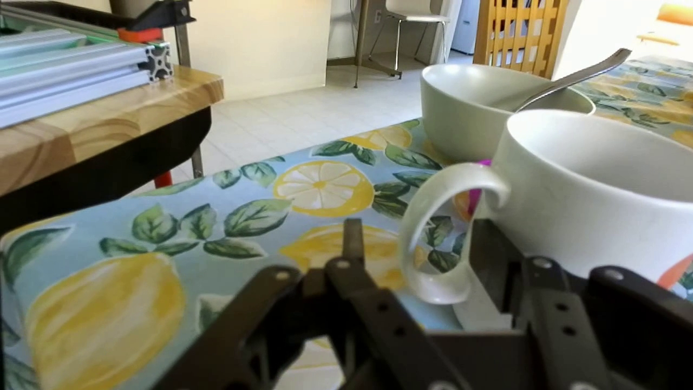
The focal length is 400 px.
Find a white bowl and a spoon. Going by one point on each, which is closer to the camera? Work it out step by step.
White bowl: pixel (460, 118), depth ~ 31.1 cm
Spoon: pixel (574, 80), depth ~ 36.7 cm
Compare the depths: 31.1 < 36.7
Closer to the camera: white bowl
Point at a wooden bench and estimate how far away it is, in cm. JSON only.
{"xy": [108, 125], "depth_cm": 34.7}
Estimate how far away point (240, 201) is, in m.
0.27
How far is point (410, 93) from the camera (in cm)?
309.4
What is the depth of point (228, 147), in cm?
196.5
